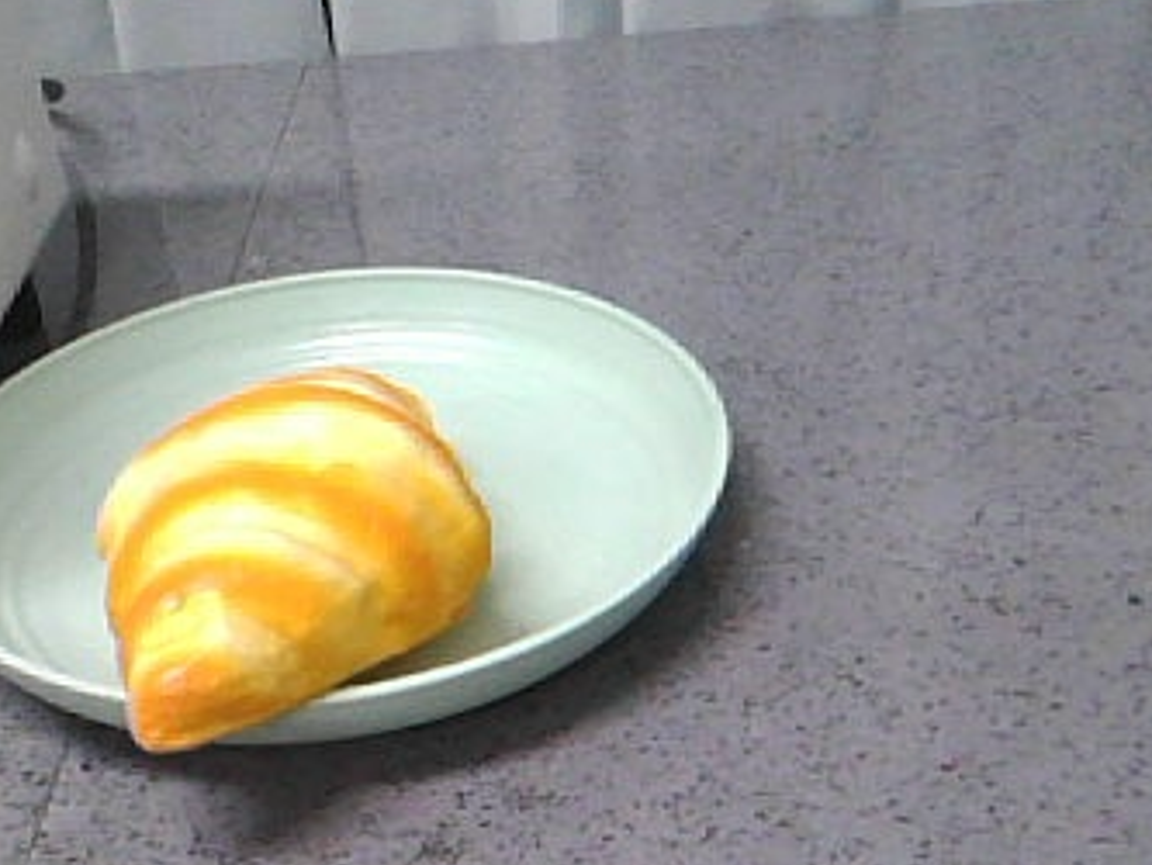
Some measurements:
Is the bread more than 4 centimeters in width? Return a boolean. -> true
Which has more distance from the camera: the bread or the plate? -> the plate
